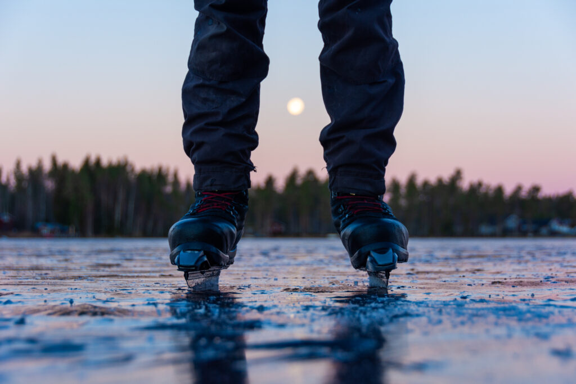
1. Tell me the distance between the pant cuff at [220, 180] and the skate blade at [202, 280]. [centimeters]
Around 22.7 cm.
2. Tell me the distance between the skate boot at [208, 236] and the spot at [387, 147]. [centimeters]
Around 45.3 cm.
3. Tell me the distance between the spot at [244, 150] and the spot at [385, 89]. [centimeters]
Around 32.5 cm.
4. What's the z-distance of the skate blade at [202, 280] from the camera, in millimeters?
Around 1524 mm.
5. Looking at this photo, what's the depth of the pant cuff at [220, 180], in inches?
Around 64.6 in.
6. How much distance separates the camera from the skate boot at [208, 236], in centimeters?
Around 149.8 cm.
